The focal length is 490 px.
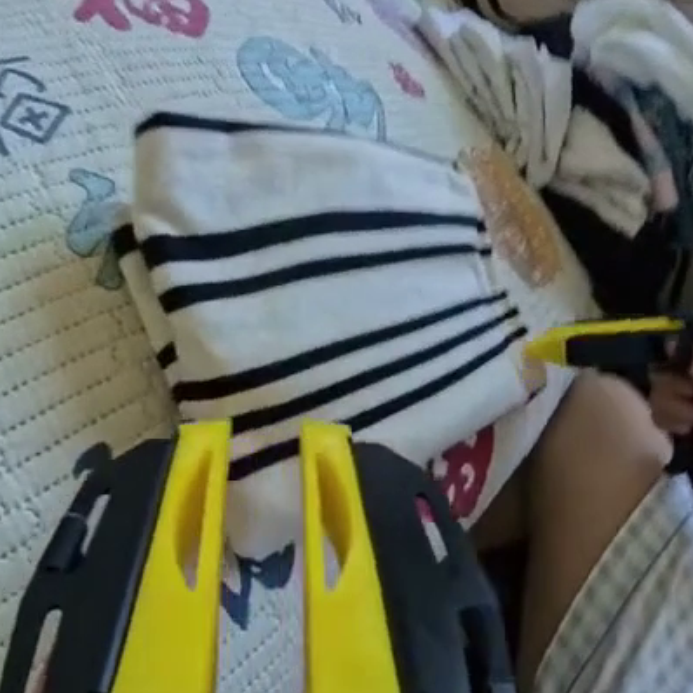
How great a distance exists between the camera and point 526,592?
1.599 feet

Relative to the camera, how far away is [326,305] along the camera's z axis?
0.860 ft

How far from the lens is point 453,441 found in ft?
1.043

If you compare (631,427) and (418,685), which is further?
(631,427)

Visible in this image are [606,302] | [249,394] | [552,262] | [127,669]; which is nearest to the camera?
[127,669]

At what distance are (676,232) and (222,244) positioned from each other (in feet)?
2.650

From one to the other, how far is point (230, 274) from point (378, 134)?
1.025ft

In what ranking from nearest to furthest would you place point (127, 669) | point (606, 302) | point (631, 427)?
1. point (127, 669)
2. point (631, 427)
3. point (606, 302)

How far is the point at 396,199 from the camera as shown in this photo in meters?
0.324

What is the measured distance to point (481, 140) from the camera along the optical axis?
65.8 centimetres

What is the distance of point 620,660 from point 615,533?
0.428 feet

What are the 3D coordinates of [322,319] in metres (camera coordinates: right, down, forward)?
(-0.012, -0.014, 0.257)

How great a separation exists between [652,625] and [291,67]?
597 mm

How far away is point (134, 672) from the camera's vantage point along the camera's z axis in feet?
0.182

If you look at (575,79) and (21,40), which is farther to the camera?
(575,79)

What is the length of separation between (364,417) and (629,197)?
66.1 cm

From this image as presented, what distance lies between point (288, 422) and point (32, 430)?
4.80 inches

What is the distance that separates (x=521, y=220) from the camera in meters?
0.635

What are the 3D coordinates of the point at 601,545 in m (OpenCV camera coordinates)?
(0.264, 0.188, 0.433)

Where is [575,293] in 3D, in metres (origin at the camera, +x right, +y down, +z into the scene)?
(0.338, -0.083, 0.687)

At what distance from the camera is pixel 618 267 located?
0.746 m

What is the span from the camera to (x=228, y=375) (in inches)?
8.46
